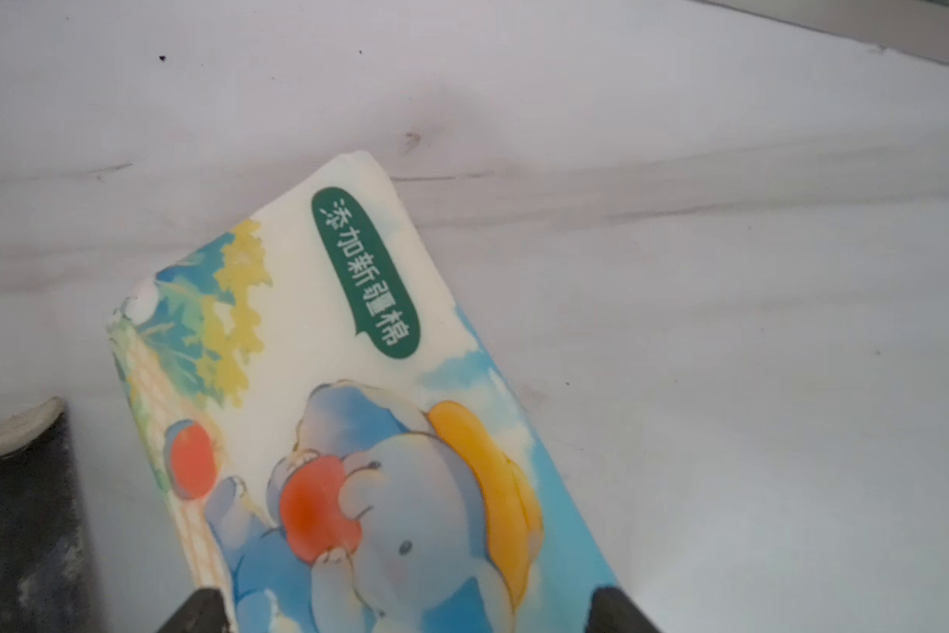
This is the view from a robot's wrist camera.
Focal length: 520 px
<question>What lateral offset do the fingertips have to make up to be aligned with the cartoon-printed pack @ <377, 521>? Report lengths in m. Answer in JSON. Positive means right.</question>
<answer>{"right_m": -0.006}</answer>
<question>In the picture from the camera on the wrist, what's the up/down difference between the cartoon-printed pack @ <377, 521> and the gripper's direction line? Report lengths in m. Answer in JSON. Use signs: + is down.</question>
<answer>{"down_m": -0.004}</answer>
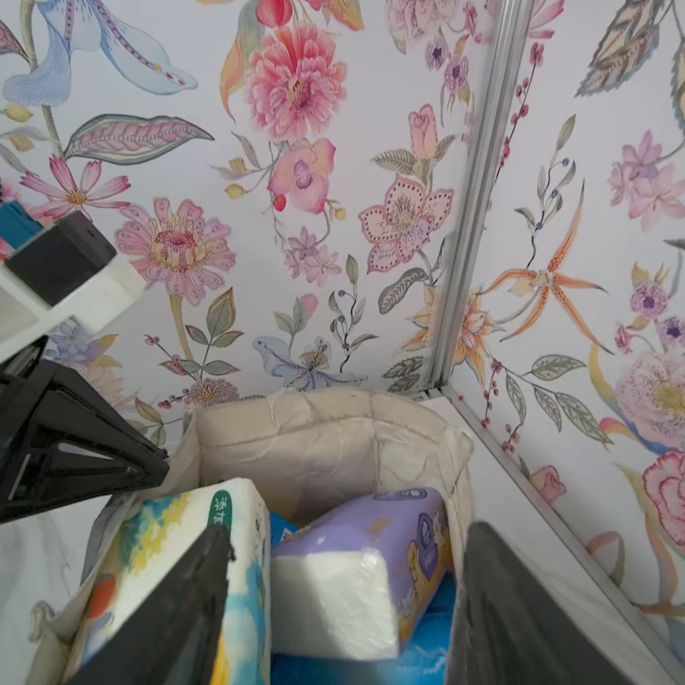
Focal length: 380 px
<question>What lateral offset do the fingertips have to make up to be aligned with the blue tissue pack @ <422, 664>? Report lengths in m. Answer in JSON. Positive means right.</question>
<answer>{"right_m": 0.042}</answer>
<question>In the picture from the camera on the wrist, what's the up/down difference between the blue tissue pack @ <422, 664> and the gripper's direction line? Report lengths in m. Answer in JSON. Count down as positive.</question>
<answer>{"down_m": 0.165}</answer>
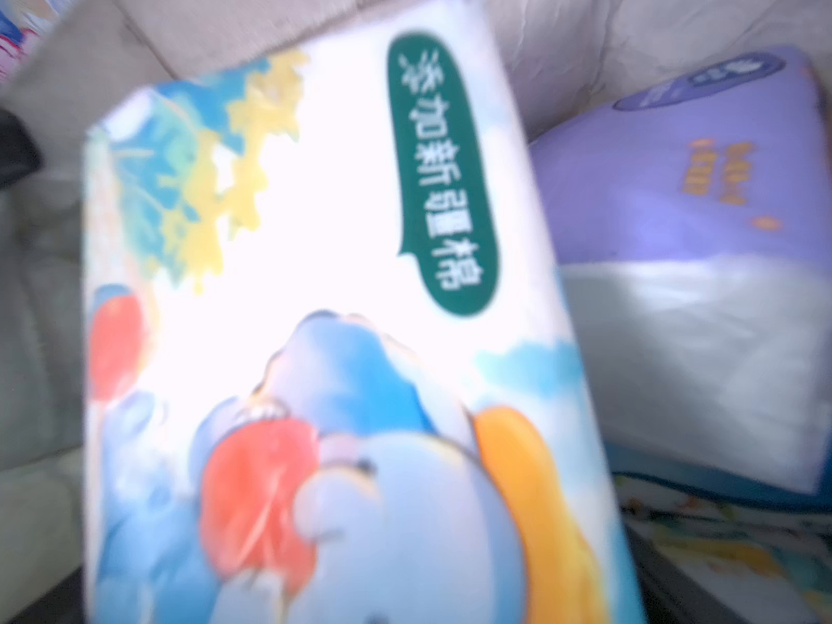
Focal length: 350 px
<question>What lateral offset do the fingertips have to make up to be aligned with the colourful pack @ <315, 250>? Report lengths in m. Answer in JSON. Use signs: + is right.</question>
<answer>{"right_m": -0.010}</answer>
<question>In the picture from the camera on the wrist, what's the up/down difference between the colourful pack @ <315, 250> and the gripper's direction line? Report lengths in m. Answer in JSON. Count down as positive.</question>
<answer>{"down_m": -0.069}</answer>
